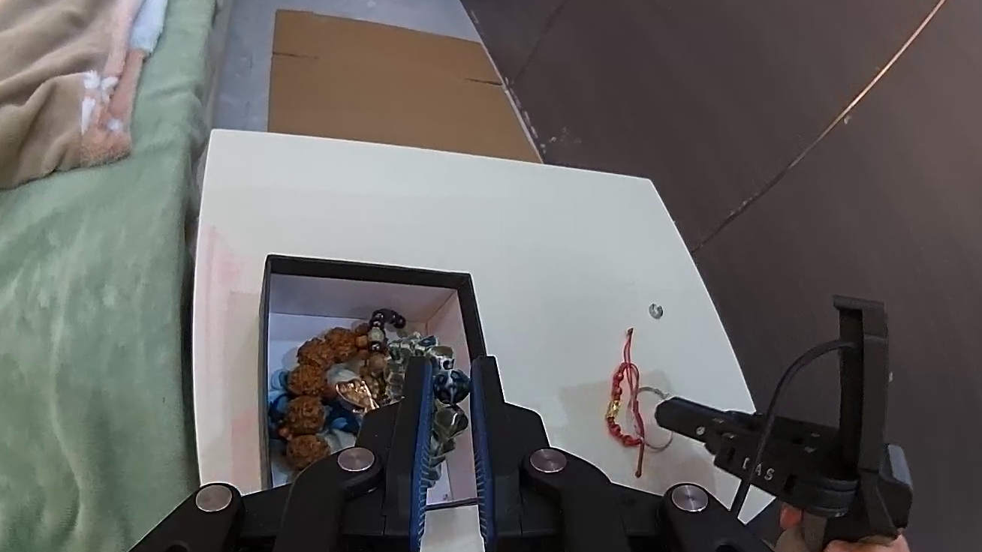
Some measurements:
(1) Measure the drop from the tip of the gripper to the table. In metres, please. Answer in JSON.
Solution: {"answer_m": 0.124}
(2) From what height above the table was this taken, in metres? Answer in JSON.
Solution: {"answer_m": 0.241}
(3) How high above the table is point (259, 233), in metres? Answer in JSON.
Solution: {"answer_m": 0.000}
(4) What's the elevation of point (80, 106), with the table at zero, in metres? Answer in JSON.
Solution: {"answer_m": 0.033}
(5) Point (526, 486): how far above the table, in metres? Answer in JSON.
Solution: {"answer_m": 0.168}
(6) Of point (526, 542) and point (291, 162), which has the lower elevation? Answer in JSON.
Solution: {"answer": "point (291, 162)"}
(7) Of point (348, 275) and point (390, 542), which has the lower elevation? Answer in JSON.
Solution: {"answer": "point (348, 275)"}
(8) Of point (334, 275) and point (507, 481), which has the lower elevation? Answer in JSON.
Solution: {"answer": "point (334, 275)"}
